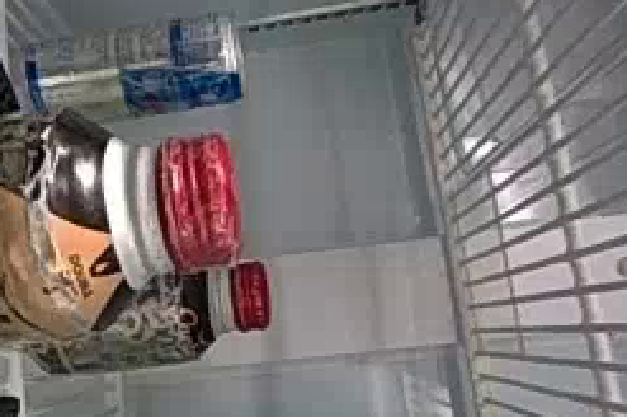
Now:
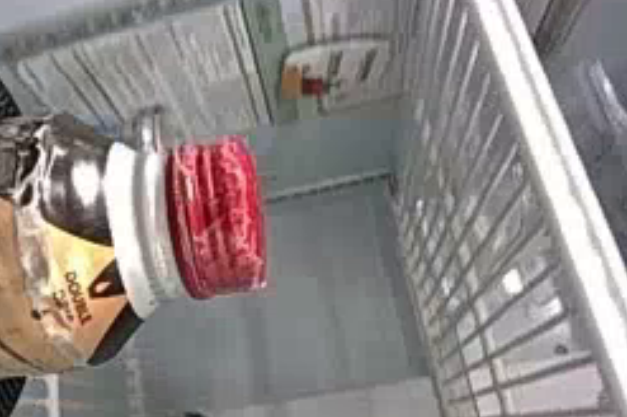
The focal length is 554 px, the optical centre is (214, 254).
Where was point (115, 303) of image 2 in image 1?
moved
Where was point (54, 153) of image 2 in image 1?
moved
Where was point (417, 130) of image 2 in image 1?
out of view
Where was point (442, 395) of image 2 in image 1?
[453, 254]
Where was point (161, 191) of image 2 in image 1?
moved
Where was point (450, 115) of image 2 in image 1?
out of view
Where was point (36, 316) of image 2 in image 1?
moved
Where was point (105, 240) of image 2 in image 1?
moved
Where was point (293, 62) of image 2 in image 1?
out of view
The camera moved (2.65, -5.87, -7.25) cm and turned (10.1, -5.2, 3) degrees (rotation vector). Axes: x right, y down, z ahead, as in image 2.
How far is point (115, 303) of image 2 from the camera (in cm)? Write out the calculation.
Match in image 1: it moved, so can't triangulate
Estimated depth ≈ 12.2 cm
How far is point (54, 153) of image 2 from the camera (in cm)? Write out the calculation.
Match in image 1: it moved, so can't triangulate
Estimated depth ≈ 11.9 cm
